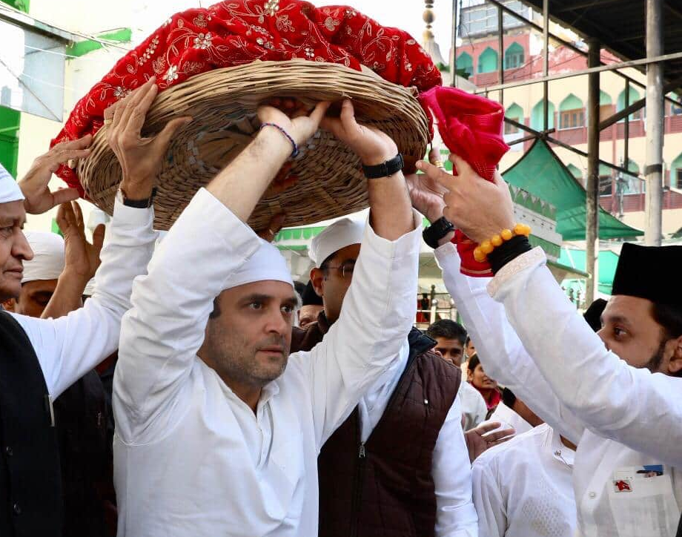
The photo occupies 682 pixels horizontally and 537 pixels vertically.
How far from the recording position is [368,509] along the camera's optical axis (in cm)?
290

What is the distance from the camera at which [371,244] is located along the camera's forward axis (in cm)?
258

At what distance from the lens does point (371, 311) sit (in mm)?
2571

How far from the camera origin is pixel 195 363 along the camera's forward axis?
254 cm

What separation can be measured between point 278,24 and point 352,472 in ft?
4.71

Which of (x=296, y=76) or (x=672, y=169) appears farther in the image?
(x=672, y=169)

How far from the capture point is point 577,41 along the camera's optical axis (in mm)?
28565

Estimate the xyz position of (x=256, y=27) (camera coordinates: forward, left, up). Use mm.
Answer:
(2237, 205, 586)

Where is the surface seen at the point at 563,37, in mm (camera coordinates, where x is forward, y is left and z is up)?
(13403, -3230, 3349)

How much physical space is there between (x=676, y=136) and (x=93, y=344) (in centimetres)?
3305

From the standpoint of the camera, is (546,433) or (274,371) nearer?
(274,371)

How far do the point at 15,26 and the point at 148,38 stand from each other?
11.4 metres

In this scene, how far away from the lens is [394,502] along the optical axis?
2954mm

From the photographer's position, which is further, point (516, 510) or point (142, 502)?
point (516, 510)

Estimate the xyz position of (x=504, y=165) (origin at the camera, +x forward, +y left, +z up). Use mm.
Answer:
(26367, -4681, 2940)

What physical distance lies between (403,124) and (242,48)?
529 millimetres

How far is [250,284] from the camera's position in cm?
269

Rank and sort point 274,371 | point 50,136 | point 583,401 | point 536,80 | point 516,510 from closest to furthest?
point 583,401
point 274,371
point 516,510
point 536,80
point 50,136

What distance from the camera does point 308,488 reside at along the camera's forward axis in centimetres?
250

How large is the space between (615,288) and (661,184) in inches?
281

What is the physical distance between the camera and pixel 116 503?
299 centimetres

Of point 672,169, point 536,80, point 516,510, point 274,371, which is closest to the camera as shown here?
point 274,371

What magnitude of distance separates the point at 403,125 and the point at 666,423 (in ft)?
3.35
